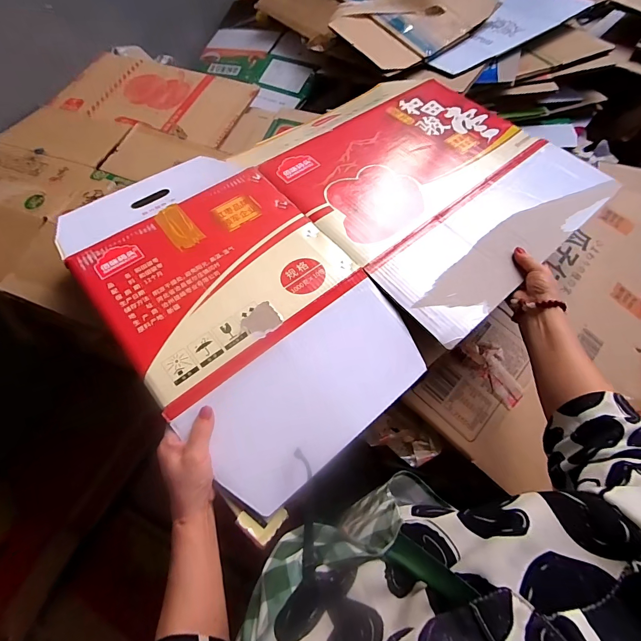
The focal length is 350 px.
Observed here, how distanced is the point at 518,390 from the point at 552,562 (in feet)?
1.333

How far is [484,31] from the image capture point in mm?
1012

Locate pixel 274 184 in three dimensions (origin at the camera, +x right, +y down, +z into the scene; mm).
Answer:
(-76, -223, 578)

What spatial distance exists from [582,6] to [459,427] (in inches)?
50.00

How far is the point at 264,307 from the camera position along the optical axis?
18.30 inches

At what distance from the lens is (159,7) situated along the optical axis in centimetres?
108.7

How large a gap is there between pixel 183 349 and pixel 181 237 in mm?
179

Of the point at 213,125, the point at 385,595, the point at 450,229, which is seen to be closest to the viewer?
the point at 385,595

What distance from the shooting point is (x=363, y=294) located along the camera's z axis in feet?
1.605

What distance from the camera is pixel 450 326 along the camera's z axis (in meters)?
0.475

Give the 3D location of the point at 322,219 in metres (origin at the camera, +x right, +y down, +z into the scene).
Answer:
(0.003, -0.157, 0.549)

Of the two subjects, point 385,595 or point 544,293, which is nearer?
point 385,595

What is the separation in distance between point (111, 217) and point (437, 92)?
0.668 meters

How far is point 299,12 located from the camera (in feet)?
3.450

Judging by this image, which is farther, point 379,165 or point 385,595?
point 379,165

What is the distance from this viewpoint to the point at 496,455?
52.4cm

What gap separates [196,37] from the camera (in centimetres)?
122.3

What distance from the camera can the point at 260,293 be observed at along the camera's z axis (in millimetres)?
474

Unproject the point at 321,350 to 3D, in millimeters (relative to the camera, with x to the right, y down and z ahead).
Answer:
(2, 39, 459)

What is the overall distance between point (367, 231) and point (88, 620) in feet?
4.471

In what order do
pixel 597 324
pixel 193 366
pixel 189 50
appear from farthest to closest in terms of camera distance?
pixel 189 50
pixel 597 324
pixel 193 366

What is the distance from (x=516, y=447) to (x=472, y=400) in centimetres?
9.0

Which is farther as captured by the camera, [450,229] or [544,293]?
[450,229]
